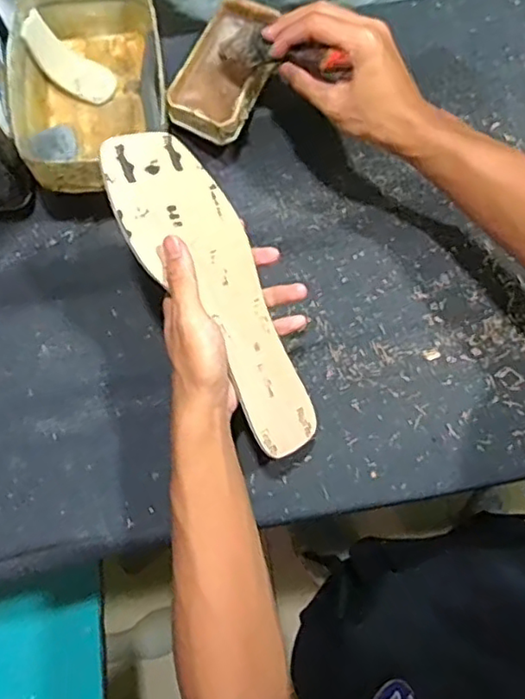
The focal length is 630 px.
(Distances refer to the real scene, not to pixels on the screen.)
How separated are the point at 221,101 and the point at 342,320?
0.739 feet

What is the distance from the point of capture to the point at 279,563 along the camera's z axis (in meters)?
1.285

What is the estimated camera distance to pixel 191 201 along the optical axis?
452mm

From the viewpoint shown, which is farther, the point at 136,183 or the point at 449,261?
the point at 449,261

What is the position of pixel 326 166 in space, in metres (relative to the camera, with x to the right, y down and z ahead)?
(0.062, -0.175, 0.609)

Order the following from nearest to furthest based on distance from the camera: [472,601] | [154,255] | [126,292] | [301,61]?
1. [472,601]
2. [154,255]
3. [301,61]
4. [126,292]

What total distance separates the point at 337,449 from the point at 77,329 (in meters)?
0.243

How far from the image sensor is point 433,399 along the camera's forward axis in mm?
539

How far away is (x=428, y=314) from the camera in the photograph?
1.820 feet

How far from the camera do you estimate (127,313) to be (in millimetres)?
547

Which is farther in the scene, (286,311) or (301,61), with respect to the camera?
(286,311)

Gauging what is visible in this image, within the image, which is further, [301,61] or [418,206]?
[418,206]

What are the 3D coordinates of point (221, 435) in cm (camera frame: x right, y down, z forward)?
(-2.8, 5.9, 43.3)

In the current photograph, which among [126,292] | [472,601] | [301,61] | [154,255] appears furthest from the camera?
[126,292]

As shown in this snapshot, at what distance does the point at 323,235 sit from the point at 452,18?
0.826ft

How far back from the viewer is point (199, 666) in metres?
0.402

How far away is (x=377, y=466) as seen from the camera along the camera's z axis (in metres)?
0.523

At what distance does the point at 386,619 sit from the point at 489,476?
159mm

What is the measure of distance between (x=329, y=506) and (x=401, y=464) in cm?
6.9

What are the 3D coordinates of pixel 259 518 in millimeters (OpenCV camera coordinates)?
(-2, 135, 508)

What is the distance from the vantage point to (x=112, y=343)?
54.2 centimetres

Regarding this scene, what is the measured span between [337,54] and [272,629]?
0.409m

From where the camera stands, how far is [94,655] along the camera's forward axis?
2.388 feet
